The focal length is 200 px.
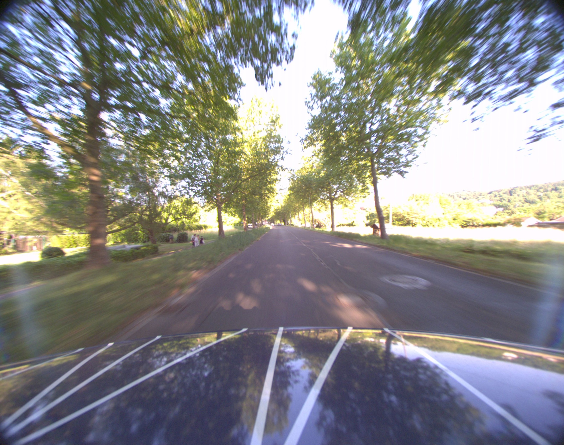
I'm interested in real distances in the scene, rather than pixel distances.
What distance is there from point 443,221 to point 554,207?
61.7ft

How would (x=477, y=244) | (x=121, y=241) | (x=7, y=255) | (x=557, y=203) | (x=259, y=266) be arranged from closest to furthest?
(x=259, y=266)
(x=121, y=241)
(x=477, y=244)
(x=7, y=255)
(x=557, y=203)

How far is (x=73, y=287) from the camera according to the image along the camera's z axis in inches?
206

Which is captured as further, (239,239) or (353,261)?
(239,239)

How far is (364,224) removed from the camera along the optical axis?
61.5 metres

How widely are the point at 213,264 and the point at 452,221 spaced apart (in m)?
56.3

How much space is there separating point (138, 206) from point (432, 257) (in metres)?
20.1

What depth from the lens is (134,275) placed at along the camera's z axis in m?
6.17

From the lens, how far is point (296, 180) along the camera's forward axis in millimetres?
33119

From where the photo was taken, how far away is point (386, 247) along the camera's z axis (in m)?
10.7

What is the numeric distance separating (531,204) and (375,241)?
6122cm

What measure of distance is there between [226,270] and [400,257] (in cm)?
704

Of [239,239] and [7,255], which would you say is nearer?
[239,239]

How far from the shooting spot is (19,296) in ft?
26.2

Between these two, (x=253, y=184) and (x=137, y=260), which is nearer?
(x=137, y=260)

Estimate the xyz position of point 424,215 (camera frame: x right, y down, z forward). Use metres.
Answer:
(34.00, -1.60, 48.80)

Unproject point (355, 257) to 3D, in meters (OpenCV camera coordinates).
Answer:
(3.20, 1.52, 8.81)

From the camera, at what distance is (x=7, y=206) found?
14682 mm

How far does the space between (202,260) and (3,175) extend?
19297 millimetres

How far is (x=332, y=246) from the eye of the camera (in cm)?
1301

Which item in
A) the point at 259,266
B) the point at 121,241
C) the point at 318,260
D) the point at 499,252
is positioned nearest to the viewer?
the point at 259,266

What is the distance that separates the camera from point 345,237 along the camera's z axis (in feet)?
57.8

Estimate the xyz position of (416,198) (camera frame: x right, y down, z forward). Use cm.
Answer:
(3873, -699, 5883)
